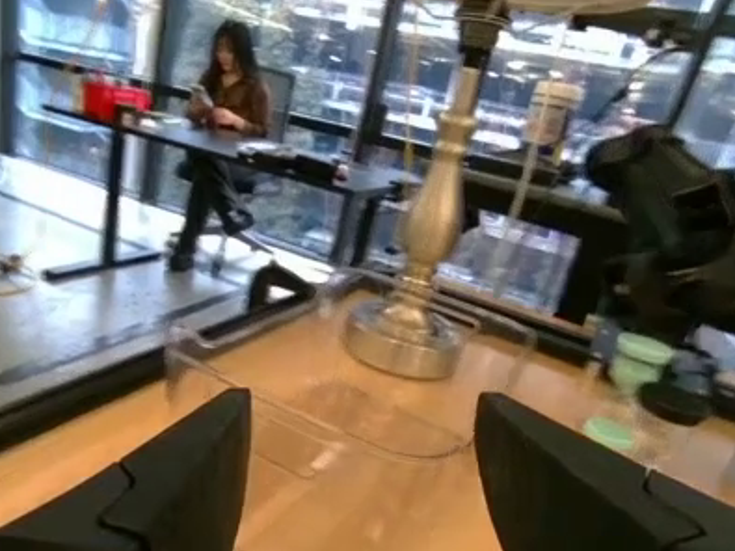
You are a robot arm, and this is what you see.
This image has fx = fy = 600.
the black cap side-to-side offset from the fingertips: Right 23.7 centimeters
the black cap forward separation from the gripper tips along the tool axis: 25.6 centimeters
